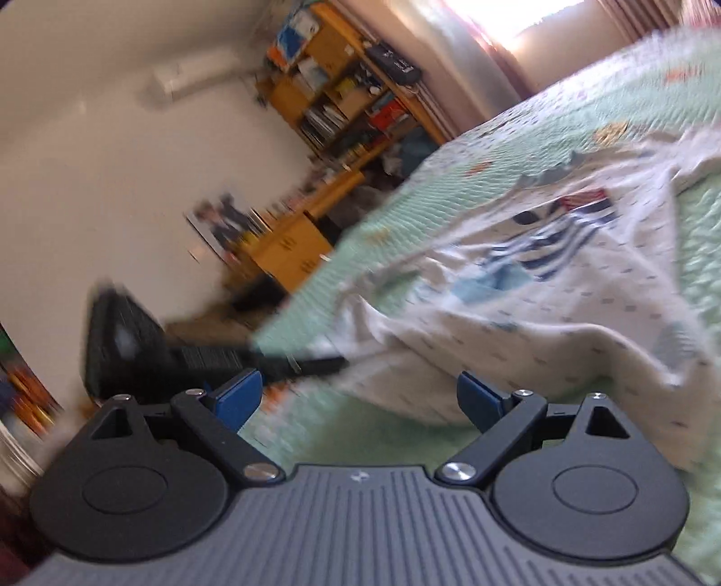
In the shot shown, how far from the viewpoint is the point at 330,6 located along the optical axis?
6.292 ft

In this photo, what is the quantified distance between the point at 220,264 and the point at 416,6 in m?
2.285

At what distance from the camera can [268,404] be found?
0.456 m

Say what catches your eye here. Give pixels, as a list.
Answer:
- green quilted bedspread (540, 121)

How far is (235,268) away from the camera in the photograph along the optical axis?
71.81 inches

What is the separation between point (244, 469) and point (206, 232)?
7.191 ft

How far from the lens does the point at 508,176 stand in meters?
0.520

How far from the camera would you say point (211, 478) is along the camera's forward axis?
5.1 cm

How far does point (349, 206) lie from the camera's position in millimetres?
2523

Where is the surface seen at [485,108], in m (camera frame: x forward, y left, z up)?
(2.000, -0.881, 1.304)

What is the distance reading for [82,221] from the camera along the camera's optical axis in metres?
1.512

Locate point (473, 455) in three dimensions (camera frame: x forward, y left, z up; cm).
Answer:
(6.2, -2.4, -3.4)

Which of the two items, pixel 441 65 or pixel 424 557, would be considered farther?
pixel 441 65

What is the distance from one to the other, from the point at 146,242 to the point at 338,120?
167.1cm

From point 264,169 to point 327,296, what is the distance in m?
2.017

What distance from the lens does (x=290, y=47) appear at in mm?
2074

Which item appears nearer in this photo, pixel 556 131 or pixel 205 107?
pixel 556 131

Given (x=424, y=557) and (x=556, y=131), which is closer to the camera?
(x=424, y=557)
